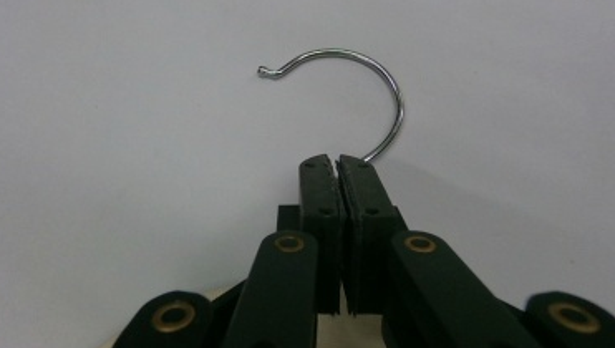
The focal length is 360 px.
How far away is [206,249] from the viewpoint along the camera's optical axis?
4.20 inches

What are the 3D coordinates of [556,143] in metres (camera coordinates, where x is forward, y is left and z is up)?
(0.113, -0.078, 0.010)

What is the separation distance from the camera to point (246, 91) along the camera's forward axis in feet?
0.41

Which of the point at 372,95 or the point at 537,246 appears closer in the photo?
the point at 537,246

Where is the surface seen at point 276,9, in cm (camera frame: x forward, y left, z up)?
(13.9, 1.2, 6.5)

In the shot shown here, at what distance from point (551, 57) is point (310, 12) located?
0.285ft

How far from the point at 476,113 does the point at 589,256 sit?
51 millimetres

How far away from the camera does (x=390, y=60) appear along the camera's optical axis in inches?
5.00

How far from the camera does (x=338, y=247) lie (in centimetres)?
7.7

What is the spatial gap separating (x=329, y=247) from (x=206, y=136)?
0.07m

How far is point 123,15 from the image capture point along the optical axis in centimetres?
14.2

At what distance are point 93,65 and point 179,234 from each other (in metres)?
0.08

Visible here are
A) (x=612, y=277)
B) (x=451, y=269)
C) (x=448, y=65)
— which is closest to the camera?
(x=451, y=269)

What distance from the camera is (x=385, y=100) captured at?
122mm

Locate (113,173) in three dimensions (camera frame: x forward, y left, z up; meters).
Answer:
(0.117, 0.064, 0.000)

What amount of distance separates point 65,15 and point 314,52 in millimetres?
105

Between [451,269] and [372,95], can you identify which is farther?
[372,95]

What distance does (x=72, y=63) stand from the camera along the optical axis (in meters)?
0.13

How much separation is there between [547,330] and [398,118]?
76mm

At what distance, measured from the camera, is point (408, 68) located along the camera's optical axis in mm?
126

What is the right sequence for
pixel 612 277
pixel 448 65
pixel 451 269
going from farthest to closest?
pixel 448 65 → pixel 612 277 → pixel 451 269

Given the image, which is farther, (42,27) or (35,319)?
(42,27)

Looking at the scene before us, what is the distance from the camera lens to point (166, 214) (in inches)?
4.37
